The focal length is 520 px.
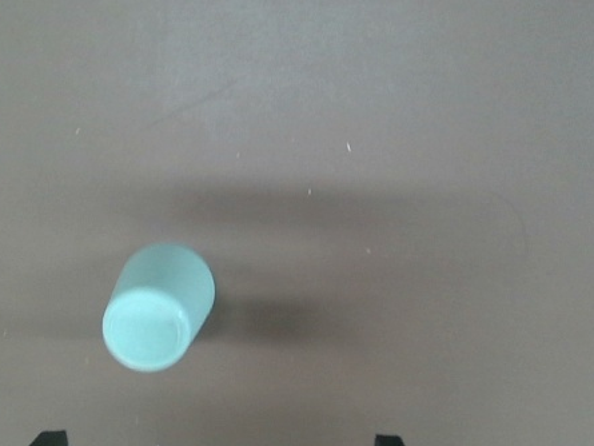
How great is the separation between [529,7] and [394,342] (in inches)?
10.11

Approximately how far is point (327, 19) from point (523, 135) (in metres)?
0.16

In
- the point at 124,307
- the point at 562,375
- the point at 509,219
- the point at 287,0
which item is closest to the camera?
the point at 124,307

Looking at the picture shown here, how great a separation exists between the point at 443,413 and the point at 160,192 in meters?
0.29

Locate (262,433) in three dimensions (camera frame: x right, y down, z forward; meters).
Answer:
(-0.029, 0.178, 0.425)

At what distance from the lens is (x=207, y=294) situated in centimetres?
37.5

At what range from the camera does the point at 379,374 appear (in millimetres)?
418

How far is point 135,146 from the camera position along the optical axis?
37.3 cm

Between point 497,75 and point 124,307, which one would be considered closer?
point 124,307

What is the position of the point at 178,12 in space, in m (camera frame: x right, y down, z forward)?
(-0.082, -0.143, 0.356)

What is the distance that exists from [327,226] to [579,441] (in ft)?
0.94

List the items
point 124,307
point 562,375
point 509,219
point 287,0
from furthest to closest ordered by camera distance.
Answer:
point 562,375, point 509,219, point 287,0, point 124,307

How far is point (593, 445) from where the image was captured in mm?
441

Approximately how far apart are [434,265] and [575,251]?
0.11 m

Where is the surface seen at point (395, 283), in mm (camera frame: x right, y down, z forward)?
(76, 47, 403)

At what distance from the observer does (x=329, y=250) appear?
39.5 centimetres

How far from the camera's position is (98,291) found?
394mm

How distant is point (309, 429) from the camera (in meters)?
0.43

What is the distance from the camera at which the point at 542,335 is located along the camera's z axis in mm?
418

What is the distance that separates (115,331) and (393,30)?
0.27m

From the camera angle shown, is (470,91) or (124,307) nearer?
(124,307)

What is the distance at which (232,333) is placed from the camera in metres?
0.41

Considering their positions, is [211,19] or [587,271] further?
[587,271]
